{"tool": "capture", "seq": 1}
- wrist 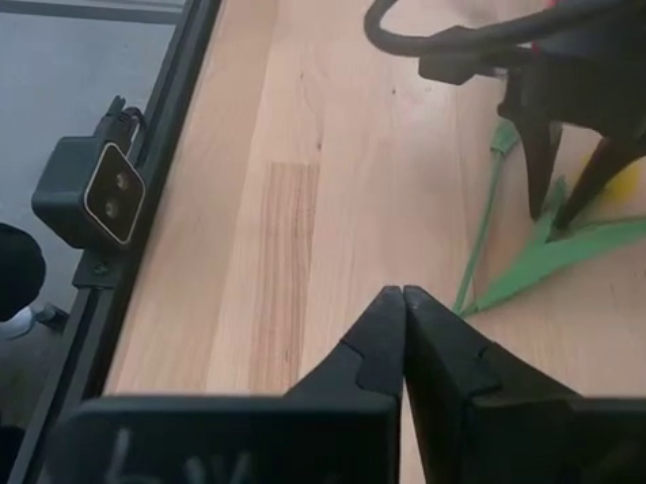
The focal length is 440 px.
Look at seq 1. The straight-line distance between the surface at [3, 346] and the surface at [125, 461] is 1.253 metres.
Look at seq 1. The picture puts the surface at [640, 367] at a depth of 0.219 metres.
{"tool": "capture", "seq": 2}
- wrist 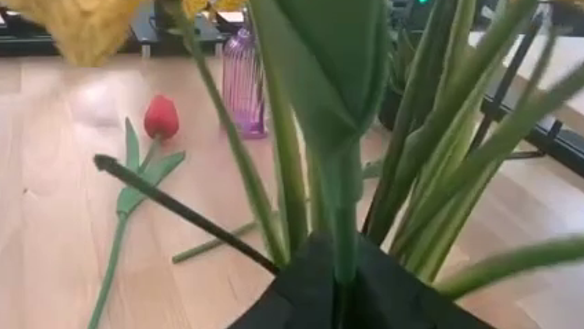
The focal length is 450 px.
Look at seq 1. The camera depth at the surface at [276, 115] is 0.308 metres.
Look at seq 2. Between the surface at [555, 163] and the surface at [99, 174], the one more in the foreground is the surface at [99, 174].
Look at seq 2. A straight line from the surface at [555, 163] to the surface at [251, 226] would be 0.392 metres long.
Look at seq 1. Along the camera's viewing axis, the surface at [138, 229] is 0.257 metres out.
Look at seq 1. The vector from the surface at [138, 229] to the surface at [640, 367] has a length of 0.282 metres.
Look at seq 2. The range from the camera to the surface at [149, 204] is 0.374 metres.
